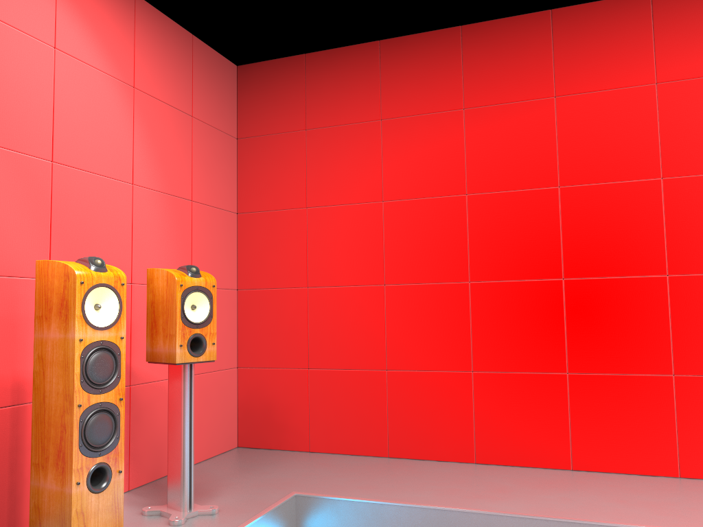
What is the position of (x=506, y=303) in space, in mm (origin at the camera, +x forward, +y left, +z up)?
(3347, -851, -221)

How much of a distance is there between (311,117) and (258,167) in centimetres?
47

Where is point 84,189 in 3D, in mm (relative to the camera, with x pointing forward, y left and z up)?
(2749, 1207, 333)

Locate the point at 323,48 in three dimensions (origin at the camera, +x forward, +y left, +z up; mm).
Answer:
(3864, 181, 1366)

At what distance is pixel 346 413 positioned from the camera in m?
3.63

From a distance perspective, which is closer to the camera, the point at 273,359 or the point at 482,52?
the point at 482,52

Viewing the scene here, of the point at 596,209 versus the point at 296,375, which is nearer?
the point at 596,209

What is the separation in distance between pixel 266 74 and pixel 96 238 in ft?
5.72

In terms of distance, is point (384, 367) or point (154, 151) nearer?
point (154, 151)

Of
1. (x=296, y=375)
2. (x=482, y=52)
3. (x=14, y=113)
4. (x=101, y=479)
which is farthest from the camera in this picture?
(x=296, y=375)

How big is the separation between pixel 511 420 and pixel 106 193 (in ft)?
7.81

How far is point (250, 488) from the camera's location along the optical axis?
2.94 m

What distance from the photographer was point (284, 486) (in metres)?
2.96

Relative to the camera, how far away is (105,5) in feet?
9.61

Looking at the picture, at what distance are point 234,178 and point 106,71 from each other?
3.92ft

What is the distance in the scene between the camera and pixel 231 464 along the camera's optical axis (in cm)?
343

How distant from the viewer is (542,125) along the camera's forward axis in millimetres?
3348

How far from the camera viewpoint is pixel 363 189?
369cm

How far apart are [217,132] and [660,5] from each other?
259cm

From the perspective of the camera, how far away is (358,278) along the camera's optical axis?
12.0 feet

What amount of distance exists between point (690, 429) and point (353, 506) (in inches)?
66.9

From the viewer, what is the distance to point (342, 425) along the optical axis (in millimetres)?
3631

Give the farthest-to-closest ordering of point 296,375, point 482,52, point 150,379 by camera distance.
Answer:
1. point 296,375
2. point 482,52
3. point 150,379
